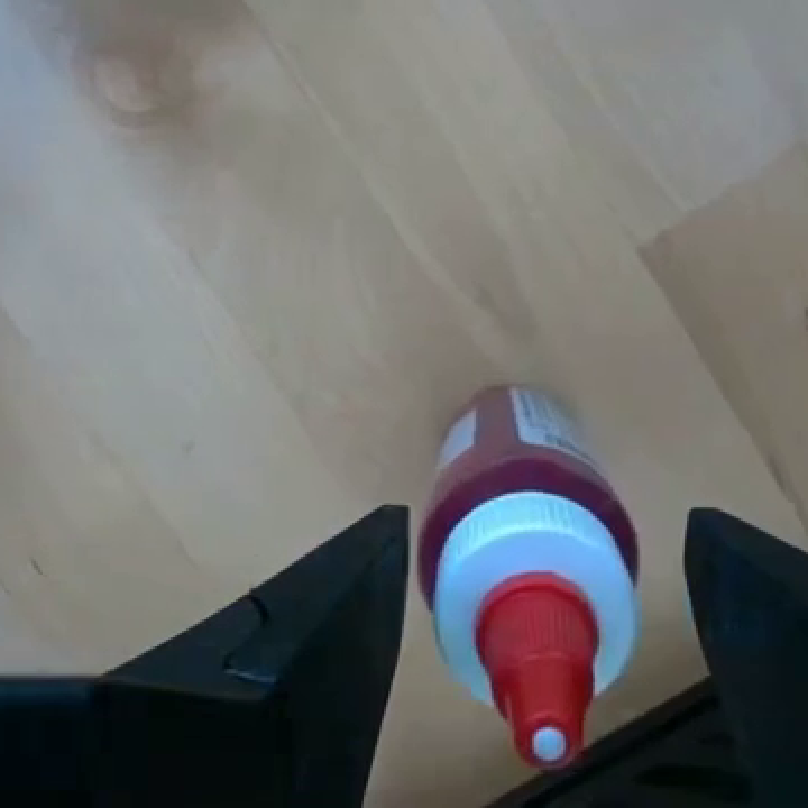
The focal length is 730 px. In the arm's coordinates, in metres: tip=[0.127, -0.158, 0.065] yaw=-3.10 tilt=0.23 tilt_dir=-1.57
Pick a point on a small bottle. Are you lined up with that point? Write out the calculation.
Small bottle: pixel (526, 506)
Spot straight below the gripper: (545, 538)
Offset right in the picture ≈ -0.004 m
Offset up in the picture ≈ 0.008 m
Picture right, in the arm's axes = (cos(yaw), sin(yaw)) = (cos(-3.10), sin(-3.10)) = (-0.999, -0.042)
Picture up, in the arm's axes = (-sin(yaw), cos(yaw)) = (0.042, -0.999)
Move = offset right × picture right + offset up × picture up = -0.004 × (-0.999, -0.042) + 0.008 × (0.042, -0.999) = (0.004, -0.008) m
Target = tip + move = (0.127, -0.158) + (0.004, -0.008) = (0.131, -0.166) m
Length of the move = √(0.004² + (-0.008)²) = 0.009 m
Lined up (within 0.02 m)? 0.009 < 0.02, so yes
